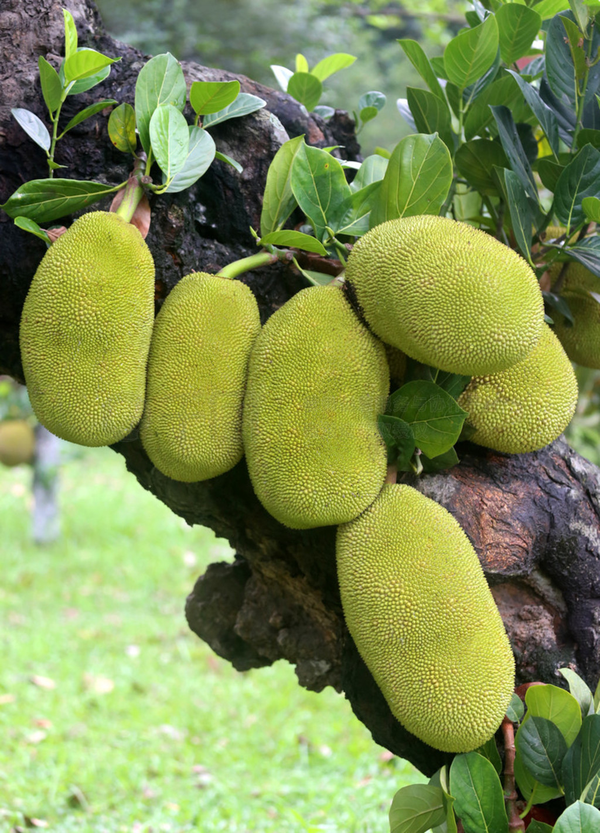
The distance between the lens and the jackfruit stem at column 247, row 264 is 4.9 ft.
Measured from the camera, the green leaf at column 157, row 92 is 4.8 ft away.
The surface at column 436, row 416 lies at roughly 4.6 ft from the camera.
